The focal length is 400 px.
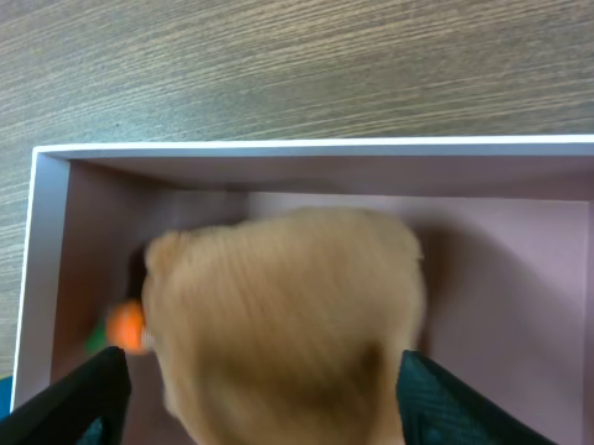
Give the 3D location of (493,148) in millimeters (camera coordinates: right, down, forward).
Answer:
(46, -17, 99)

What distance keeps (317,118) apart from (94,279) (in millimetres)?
126

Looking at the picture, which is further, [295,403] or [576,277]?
[576,277]

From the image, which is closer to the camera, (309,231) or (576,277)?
(309,231)

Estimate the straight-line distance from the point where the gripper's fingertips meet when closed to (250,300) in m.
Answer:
0.028

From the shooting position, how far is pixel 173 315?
0.126 m

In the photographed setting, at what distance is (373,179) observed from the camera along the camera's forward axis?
0.146m

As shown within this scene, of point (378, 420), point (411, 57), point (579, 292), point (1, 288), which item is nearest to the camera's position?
point (378, 420)

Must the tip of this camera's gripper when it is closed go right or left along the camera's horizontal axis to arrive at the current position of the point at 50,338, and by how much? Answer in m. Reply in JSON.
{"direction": "left", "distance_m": 0.074}

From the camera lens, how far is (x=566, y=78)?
0.581ft

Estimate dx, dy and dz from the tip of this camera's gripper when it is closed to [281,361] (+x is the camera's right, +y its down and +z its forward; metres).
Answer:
(0.004, 0.006, 0.021)

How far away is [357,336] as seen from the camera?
11.3cm

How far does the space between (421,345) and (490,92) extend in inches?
4.55

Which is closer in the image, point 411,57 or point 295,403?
point 295,403

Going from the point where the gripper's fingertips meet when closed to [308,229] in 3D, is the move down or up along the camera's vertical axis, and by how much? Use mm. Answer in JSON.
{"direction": "up", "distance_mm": 32}

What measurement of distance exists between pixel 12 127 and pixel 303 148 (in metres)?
0.241

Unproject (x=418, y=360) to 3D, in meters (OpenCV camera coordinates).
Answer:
(0.026, 0.029, 0.087)

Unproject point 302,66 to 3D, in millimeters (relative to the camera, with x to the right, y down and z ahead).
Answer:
(3, -80, 205)

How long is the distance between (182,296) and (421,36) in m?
0.160

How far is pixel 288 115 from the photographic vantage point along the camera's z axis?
205 mm

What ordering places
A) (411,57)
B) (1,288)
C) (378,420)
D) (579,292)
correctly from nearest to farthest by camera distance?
(378,420) → (579,292) → (411,57) → (1,288)

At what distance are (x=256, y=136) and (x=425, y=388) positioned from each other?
15.6 cm

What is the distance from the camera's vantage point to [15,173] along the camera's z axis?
0.246 metres

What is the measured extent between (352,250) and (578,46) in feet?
0.469

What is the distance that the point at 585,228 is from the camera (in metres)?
0.170

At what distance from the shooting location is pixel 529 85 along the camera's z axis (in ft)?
0.591

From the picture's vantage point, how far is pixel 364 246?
0.120 m
